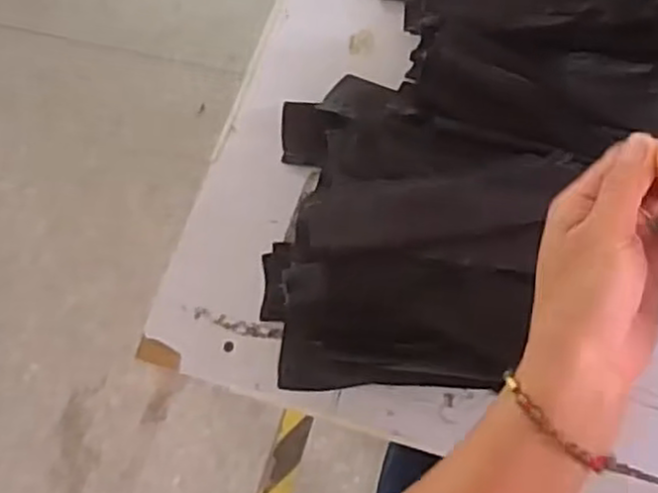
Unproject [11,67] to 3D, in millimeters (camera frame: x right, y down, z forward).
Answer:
(-715, -417, 1760)

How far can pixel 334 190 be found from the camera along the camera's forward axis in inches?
19.54

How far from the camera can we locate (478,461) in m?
0.35

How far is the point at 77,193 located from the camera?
5.438 ft

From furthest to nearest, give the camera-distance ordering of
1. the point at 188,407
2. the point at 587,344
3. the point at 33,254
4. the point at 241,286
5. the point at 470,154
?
the point at 33,254 > the point at 188,407 > the point at 241,286 > the point at 470,154 > the point at 587,344

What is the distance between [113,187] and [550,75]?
4.203ft

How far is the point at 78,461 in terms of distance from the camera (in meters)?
1.44

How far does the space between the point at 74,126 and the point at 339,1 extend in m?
1.20

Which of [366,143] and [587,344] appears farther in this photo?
[366,143]

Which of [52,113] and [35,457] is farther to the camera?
[52,113]

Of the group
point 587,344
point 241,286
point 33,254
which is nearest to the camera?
point 587,344

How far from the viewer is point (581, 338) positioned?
334 mm

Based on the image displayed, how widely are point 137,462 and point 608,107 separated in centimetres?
115.9

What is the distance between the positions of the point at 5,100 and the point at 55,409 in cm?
71.1

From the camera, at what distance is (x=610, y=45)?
1.595ft

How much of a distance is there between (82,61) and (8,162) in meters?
0.27

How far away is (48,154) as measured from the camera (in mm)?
1685

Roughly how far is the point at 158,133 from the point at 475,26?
3.960 ft

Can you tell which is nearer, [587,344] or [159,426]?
[587,344]

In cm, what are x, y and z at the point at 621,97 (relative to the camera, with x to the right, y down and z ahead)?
(21.9, -11.1, 50.7)

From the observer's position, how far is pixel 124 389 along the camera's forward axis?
4.739 ft

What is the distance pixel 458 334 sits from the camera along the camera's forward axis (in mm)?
485

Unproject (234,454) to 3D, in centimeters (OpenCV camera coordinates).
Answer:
(-15.5, 35.9, 136.9)
